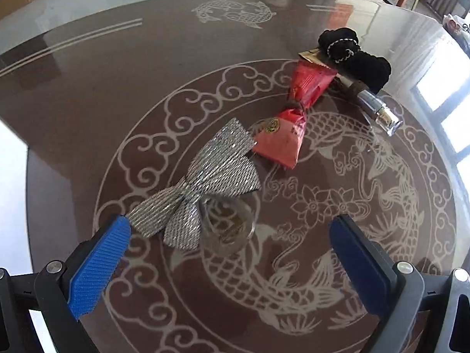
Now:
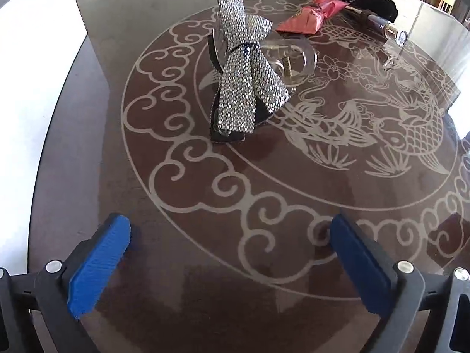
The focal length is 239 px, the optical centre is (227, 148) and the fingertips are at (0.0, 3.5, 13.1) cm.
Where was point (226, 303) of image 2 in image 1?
out of view
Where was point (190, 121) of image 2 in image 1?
[172, 312]
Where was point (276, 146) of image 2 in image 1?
[250, 327]
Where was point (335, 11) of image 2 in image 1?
[319, 95]
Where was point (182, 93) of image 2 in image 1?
[154, 278]
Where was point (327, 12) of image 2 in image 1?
[309, 102]
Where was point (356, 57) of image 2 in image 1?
[339, 174]
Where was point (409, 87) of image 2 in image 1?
[392, 200]
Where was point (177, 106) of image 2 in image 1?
[154, 293]
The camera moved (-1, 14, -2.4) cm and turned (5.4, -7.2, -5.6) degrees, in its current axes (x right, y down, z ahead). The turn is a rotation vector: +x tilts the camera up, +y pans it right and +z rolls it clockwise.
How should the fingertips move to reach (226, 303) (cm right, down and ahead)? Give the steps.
Match in image 1: out of view, so can't triangulate
Estimated depth: about 9.5 cm
Right of the camera: about -0.1 cm
Down from the camera: about 7.3 cm
Offset = (right, down, depth) - fingertips = (-0.1, 7.3, 9.5) - (0.0, 3.5, 13.1) = (-0.1, 3.8, -3.6) cm
Would the fingertips close on that exact spot? no
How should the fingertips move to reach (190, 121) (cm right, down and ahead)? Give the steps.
Match in image 1: (172, 312)
Lens distortion: too large to triangulate
Estimated depth: about 15.3 cm
Right of the camera = (x - centre x) * depth / focal length = (190 - 227) * 15.3 / 239 = -2.4 cm
Down from the camera = (y - centre y) * depth / focal length = (121 - 148) * 15.3 / 239 = -1.7 cm
Offset = (right, down, depth) - fingertips = (-2.4, -1.7, 15.3) - (0.0, 3.5, 13.1) = (-2.4, -5.2, 2.2) cm
Would the fingertips close on that exact spot? no
